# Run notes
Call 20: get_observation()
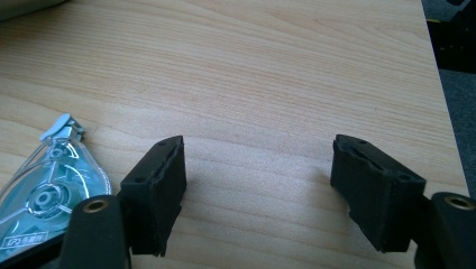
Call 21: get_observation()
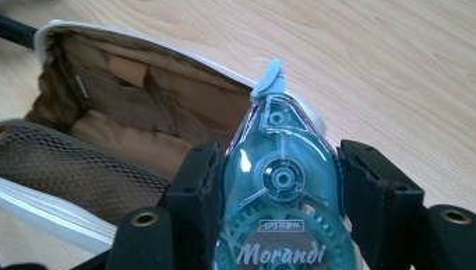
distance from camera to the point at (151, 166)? Its depth is about 10.2 in.
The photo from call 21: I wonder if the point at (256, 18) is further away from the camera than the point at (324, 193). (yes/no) Yes.
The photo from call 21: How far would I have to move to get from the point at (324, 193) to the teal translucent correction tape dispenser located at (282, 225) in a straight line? My estimate is 0.6 in.
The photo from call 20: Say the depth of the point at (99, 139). Around 4.7 in.
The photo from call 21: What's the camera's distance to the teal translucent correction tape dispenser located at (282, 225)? Estimated at 3.0 in.
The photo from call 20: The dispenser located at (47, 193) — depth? 3.5 in.
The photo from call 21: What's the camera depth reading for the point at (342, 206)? I'd say 3.2 in.
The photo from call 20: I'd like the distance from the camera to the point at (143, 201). 2.2 in, roughly.
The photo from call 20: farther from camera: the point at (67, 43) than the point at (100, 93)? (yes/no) Yes.
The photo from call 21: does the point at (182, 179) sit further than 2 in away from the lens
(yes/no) Yes.
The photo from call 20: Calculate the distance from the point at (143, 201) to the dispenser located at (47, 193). Straight line: 2.3 in.
